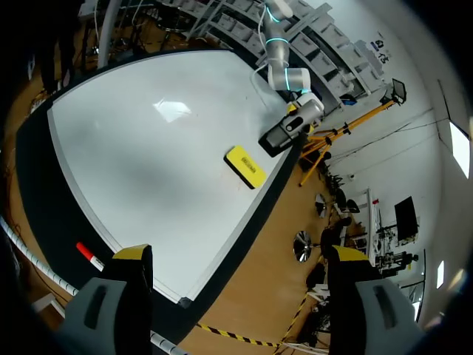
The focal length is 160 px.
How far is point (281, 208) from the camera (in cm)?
158.3
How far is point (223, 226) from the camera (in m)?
0.313
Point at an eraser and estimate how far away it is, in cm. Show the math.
Location: (245, 166)
Edge pixels: (230, 150), (262, 185)
Size in the image = √((262 − 230)² + (185 − 150)²) = 47 px
Real size ≈ 11.4 cm
Depth = focal length × real size / size in the image = 160 × 11.4 / 47 = 38.8 cm
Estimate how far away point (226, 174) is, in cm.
36.2
